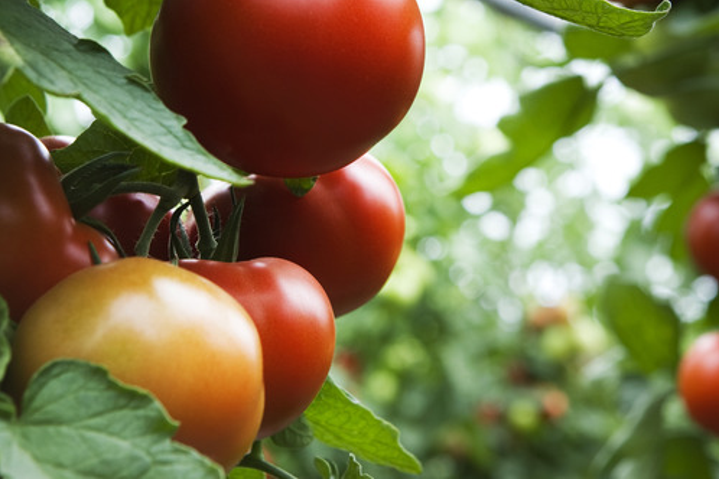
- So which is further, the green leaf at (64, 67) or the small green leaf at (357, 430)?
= small green leaf
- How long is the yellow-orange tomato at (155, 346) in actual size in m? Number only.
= 0.057
